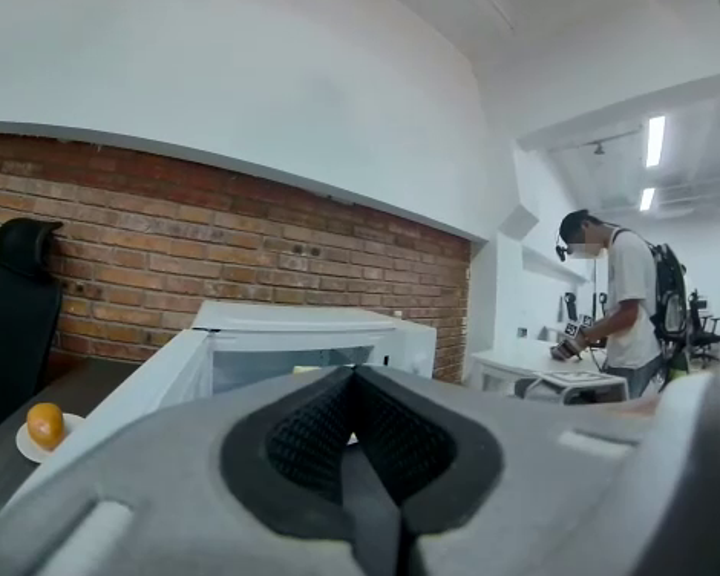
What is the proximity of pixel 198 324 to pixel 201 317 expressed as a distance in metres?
0.04

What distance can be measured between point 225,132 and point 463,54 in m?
2.13

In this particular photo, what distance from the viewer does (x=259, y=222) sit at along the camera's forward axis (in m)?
0.76

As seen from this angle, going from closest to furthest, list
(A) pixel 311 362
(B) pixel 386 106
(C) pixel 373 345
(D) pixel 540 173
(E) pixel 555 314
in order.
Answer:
(C) pixel 373 345
(A) pixel 311 362
(B) pixel 386 106
(D) pixel 540 173
(E) pixel 555 314

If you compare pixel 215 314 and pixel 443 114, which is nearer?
pixel 215 314

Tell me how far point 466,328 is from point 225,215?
1.46 metres

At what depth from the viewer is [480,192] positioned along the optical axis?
1.27m

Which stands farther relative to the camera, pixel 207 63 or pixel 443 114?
pixel 443 114

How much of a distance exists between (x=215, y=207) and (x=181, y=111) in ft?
1.09

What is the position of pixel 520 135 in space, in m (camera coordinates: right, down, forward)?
(1.119, -1.013, 1.197)

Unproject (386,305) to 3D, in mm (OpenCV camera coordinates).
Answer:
(125, 83, 1080)

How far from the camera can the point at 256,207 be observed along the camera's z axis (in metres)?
0.75

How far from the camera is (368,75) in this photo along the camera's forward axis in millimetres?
804

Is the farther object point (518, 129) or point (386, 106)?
point (518, 129)

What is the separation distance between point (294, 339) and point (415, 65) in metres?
1.57

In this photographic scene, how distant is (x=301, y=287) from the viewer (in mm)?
857

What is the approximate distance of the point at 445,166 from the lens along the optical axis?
108.2 centimetres

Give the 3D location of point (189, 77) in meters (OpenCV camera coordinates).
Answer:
(-0.553, -0.656, 0.448)

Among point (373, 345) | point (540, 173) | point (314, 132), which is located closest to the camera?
point (373, 345)

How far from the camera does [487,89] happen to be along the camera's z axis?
1.31 metres

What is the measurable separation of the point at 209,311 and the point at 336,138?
73.0 centimetres

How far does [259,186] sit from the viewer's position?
74.5 cm

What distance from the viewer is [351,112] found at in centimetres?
77.2
